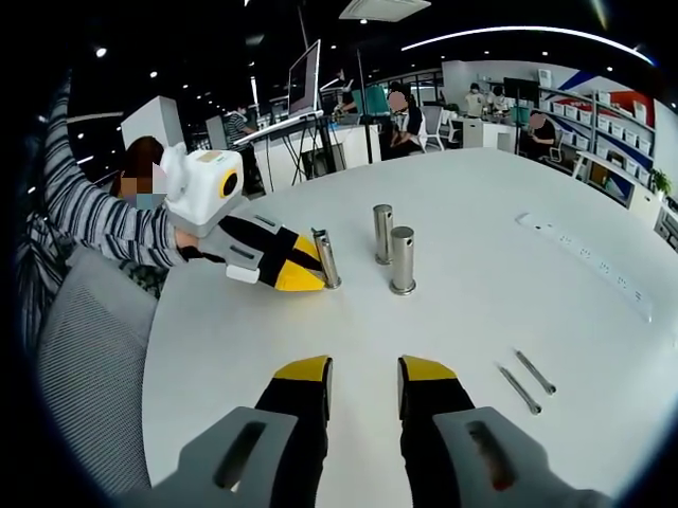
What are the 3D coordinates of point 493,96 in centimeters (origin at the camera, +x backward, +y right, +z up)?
(-275.5, 264.6, 309.1)

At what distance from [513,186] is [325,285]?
476 mm

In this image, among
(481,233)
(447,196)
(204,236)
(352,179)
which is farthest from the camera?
(352,179)

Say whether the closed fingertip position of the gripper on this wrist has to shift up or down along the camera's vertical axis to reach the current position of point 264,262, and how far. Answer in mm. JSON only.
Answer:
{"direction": "up", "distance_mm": 59}

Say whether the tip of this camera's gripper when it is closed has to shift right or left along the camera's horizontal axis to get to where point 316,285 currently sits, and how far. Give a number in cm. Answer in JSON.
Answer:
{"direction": "left", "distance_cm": 4.0}

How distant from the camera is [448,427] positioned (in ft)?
0.162

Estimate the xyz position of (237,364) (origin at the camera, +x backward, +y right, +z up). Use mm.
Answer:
(-167, -104, -95)

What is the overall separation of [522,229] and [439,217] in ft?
0.457

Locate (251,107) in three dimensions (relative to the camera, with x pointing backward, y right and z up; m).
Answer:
(-3.344, -2.017, 3.025)

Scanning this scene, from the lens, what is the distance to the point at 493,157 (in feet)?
2.083

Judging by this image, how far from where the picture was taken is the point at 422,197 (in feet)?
1.266

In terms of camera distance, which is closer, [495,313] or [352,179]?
[495,313]

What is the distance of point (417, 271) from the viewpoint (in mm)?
235

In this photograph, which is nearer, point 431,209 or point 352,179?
point 431,209

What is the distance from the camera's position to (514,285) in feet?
0.634

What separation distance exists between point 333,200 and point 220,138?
15.025 ft

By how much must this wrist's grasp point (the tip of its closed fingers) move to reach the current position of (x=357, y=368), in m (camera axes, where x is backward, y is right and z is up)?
(-0.032, -0.001, -0.022)

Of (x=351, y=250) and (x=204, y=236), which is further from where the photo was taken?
(x=351, y=250)

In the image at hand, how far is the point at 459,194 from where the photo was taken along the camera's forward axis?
386 mm

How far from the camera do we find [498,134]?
2528 millimetres

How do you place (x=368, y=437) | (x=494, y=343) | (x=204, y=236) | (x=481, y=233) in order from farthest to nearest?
(x=481, y=233), (x=204, y=236), (x=494, y=343), (x=368, y=437)

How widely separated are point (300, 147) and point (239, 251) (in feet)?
6.251

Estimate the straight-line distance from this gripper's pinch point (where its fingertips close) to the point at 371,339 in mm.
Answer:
54

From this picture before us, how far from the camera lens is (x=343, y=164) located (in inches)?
80.16

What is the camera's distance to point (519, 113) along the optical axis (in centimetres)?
226.4

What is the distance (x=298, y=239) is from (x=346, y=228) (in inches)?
4.35

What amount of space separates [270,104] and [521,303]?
4923mm
